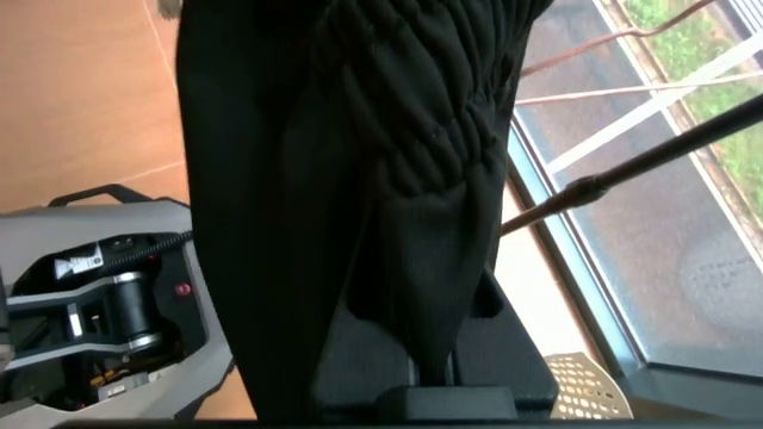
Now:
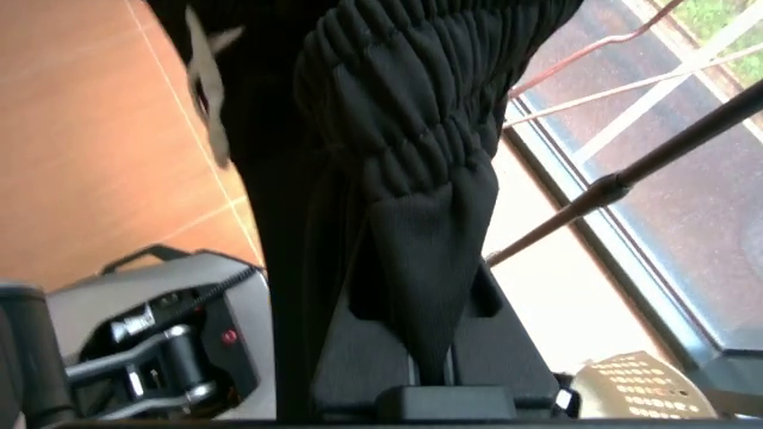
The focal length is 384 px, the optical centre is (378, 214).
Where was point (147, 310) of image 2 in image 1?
[97, 251]
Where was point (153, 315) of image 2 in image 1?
[102, 257]
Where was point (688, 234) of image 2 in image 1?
[637, 252]
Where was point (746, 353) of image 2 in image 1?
[666, 367]
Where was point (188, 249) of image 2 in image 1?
[150, 195]
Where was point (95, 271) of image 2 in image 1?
[44, 203]
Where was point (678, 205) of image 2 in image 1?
[633, 224]
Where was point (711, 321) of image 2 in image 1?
[642, 335]
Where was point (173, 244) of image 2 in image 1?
[133, 187]
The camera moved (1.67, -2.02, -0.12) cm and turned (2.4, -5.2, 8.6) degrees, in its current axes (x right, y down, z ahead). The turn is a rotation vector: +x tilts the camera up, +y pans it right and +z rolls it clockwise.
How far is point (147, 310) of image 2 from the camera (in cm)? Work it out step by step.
In image 1: (97, 251)
Lens distortion: small
Without the rotation = (97, 251) rotated by (-2.4, 5.2, -8.6) degrees = (155, 302)
Disparity in x = 155 - 147 = 8 px, too small to triangulate
Depth ≈ 92.3 cm
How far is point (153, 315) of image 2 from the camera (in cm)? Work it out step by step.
In image 1: (102, 257)
Lens distortion: small
Without the rotation = (102, 257) rotated by (-2.4, 5.2, -8.6) degrees = (160, 307)
Disparity in y = 307 - 315 = -8 px, too small to triangulate
Depth ≈ 92.2 cm
